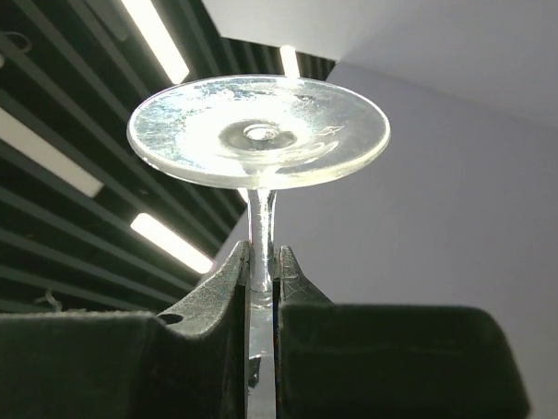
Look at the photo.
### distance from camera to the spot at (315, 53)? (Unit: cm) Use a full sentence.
From the lens, the spot at (315, 53) is about 76.0 cm away.

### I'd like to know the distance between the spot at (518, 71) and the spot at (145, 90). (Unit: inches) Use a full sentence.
The estimated distance from the spot at (145, 90) to the spot at (518, 71) is 70.6 in.

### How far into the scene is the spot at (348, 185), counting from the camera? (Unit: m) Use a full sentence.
The distance between the lens and the spot at (348, 185) is 0.676 m.

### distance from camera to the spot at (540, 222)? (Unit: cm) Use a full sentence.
The spot at (540, 222) is at a depth of 58.2 cm.

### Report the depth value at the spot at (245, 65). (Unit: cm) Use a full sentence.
In camera coordinates, the spot at (245, 65) has a depth of 253.6 cm.

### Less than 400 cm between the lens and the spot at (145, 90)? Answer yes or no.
yes

